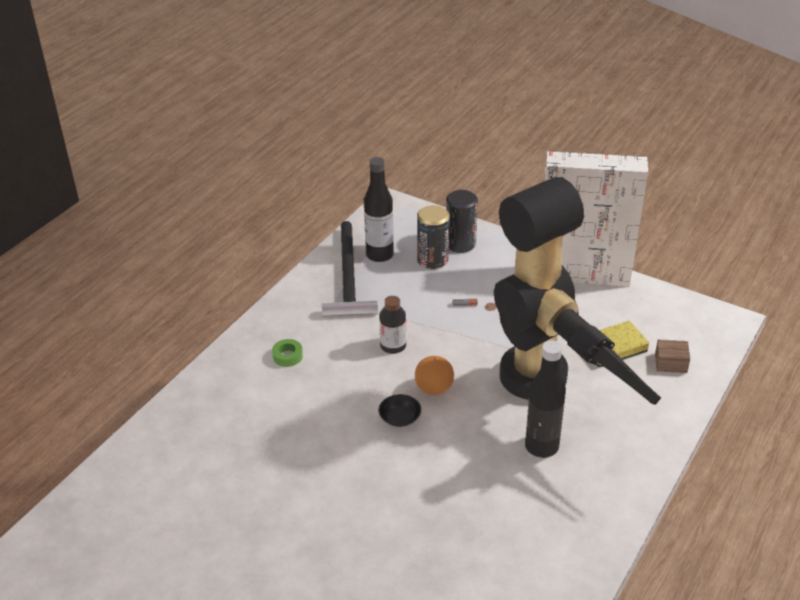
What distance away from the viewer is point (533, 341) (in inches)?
73.96

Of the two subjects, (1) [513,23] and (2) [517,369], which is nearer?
(2) [517,369]

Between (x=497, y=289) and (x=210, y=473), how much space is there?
58.1 centimetres

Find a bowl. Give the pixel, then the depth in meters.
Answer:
(399, 410), 1.964 meters

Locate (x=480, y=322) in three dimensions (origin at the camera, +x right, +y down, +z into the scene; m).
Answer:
(0.158, 0.044, 2.148)

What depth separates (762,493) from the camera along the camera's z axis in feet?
9.022

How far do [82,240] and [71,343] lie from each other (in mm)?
506

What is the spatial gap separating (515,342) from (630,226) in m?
0.383

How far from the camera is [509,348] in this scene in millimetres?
2091

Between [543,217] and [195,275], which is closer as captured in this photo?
[543,217]

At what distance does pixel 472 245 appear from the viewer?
2312 millimetres

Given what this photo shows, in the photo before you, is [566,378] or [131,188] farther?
[131,188]

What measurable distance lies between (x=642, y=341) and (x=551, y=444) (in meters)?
0.330

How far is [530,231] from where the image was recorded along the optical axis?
175.7 centimetres

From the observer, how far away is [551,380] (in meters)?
1.778

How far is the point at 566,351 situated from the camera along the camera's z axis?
2.083 meters

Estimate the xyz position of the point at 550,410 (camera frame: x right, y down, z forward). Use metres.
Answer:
(0.248, 0.182, 1.805)

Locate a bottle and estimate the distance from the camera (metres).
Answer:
[378, 215], 2.220 metres

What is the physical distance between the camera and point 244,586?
168.8cm
